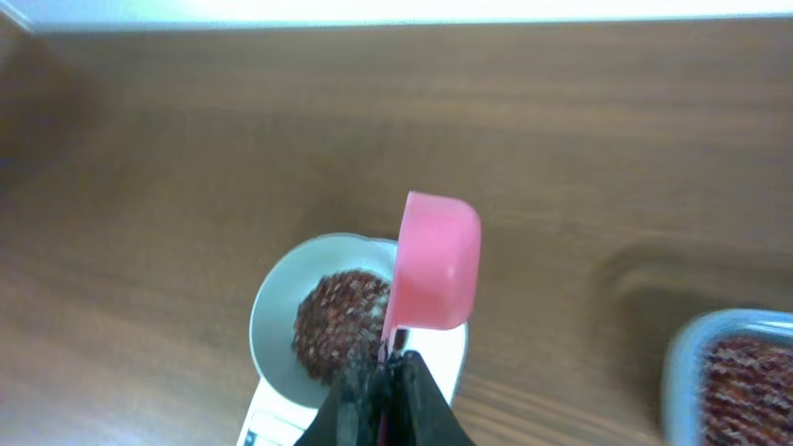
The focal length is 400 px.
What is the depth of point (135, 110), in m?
0.57
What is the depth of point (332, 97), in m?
0.48
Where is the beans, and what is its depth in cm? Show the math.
Location: (341, 326)
Edges: (323, 383), (353, 269)
Size in pixels = sqrt((353 - 323)^2 + (383 - 269)^2) = 118 px
True size ≈ 8.8 cm
Distance = focal length * true size / size in pixels = 400 * 8.8 / 118 = 29.8 cm
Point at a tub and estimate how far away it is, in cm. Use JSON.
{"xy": [737, 372], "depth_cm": 23.1}
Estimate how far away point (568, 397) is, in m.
0.29
